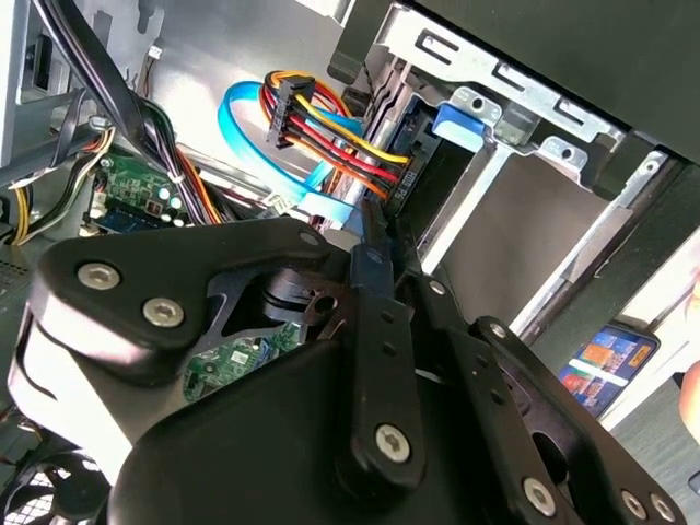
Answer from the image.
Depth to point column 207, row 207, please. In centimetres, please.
25 centimetres.
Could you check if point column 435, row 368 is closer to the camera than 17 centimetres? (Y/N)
Y.
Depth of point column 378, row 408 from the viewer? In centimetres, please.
7 centimetres.
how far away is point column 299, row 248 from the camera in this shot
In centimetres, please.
11 centimetres.
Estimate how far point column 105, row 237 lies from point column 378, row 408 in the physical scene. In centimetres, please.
6 centimetres.
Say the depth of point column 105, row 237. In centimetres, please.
8 centimetres.
